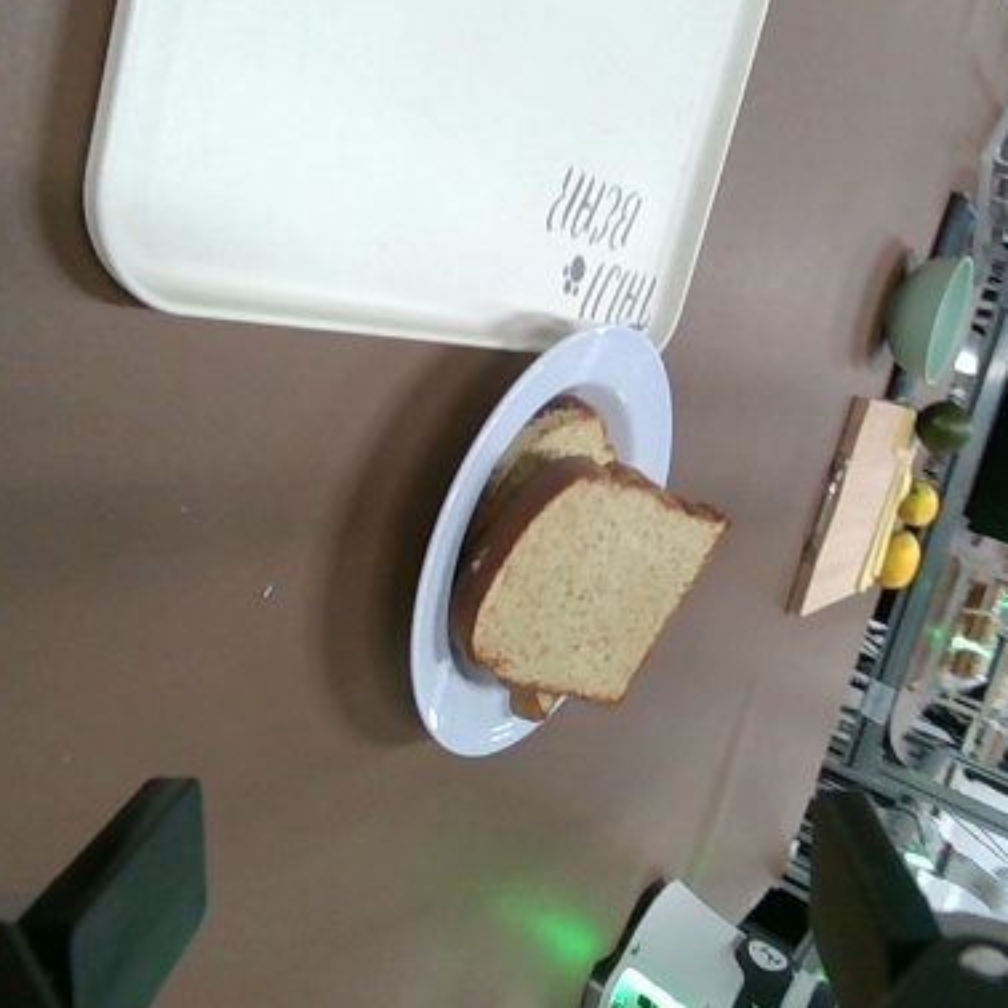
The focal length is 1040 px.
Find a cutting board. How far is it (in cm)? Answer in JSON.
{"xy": [870, 470], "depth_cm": 113.9}
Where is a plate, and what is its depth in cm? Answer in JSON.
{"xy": [609, 369], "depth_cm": 49.6}
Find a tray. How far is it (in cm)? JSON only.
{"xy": [433, 49], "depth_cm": 36.5}
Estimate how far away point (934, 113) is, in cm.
96.8
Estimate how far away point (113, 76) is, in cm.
26.3
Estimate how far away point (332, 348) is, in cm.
37.2
